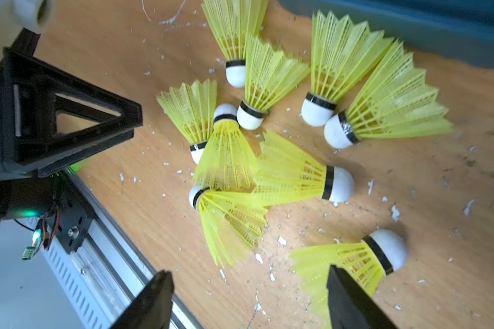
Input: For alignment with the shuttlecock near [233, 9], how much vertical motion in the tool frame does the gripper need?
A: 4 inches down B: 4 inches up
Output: B
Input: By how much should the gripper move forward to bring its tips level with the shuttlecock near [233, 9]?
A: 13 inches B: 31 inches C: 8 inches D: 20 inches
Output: C
